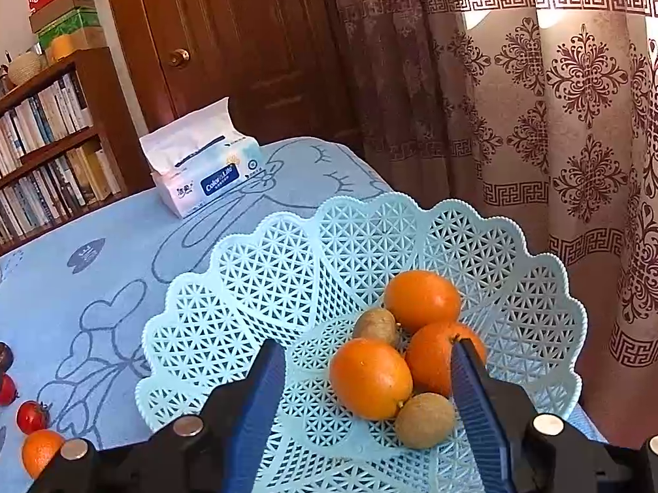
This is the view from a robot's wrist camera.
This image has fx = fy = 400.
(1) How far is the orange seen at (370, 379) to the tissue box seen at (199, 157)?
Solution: 373 millimeters.
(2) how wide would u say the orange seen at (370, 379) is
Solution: 40 millimeters.
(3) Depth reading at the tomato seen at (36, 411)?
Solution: 199 millimeters.
